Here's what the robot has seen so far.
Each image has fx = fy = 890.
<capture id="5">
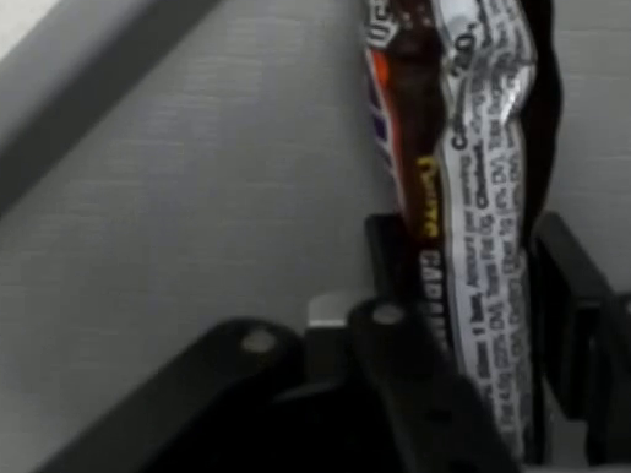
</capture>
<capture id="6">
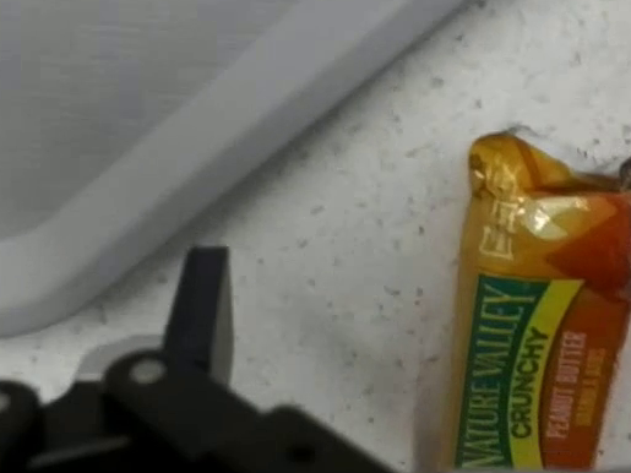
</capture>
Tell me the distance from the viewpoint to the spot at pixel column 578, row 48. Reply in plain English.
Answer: About 212 mm.
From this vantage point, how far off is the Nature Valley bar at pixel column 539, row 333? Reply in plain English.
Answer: 224 mm, roughly.
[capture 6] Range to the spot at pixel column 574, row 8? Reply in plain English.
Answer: Close to 207 mm.
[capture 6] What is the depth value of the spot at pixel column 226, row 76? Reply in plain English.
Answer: It's about 210 mm away.
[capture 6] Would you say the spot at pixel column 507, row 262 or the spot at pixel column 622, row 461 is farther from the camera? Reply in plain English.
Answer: The spot at pixel column 622, row 461, by depth.
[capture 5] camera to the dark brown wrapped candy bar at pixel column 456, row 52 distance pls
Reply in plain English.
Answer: I'd estimate 141 mm.
